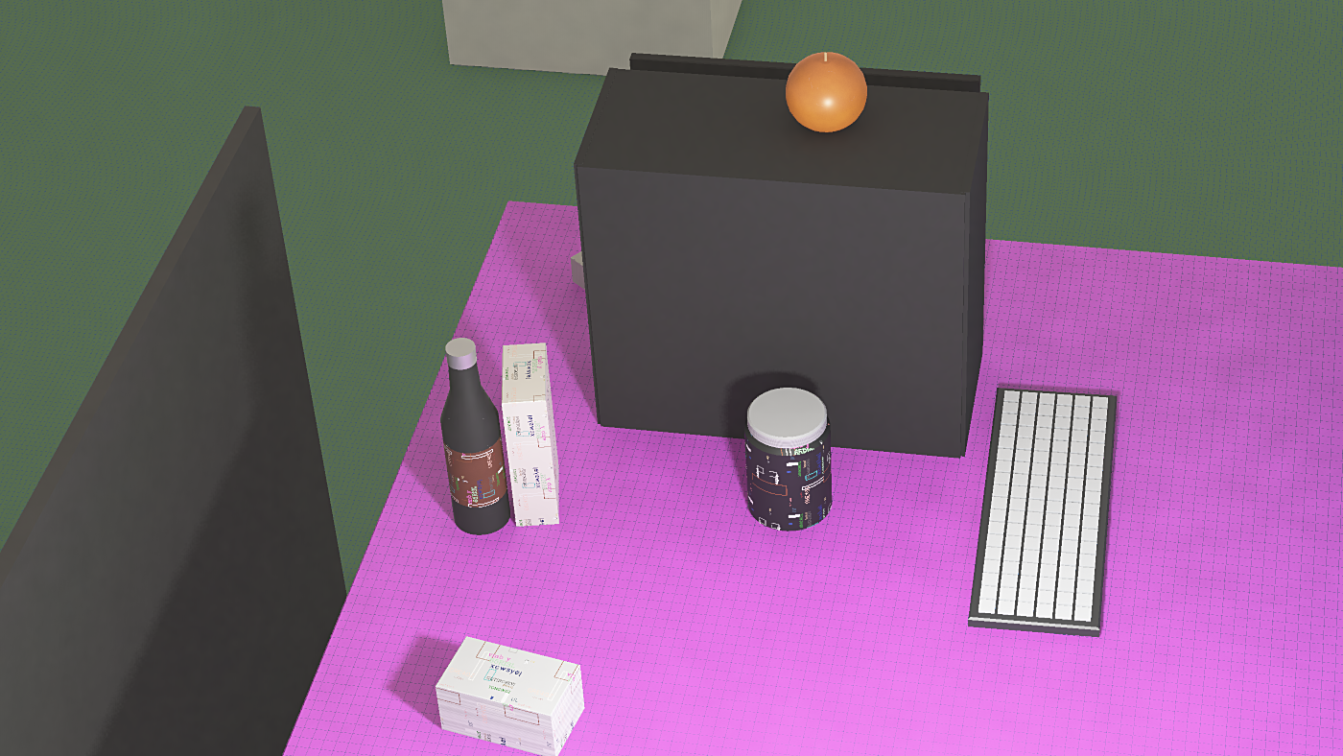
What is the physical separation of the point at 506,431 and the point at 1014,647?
1.826 ft

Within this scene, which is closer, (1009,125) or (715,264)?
(715,264)

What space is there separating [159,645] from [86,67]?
201.1cm

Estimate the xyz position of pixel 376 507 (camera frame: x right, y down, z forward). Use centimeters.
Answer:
(-42.6, 18.6, 408.3)

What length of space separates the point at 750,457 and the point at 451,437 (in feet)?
1.007

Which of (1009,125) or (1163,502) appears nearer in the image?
(1163,502)

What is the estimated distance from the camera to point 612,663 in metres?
2.814

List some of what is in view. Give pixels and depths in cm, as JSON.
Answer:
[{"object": "keyboard", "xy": [1045, 513], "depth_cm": 292.6}, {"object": "box", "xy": [530, 434], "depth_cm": 289.1}]

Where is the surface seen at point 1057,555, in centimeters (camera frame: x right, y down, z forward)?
(39.2, 18.0, 287.4)

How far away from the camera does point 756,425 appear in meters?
2.878

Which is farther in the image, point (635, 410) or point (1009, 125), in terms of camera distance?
point (1009, 125)

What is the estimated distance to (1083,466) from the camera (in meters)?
2.973

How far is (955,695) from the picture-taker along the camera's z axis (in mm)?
2756

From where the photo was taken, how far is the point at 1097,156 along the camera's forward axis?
182.75 inches

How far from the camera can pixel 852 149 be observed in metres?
2.862

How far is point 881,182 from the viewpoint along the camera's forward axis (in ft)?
9.240

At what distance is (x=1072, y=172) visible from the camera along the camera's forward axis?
4613 mm

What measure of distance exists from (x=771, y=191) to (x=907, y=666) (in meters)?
0.492
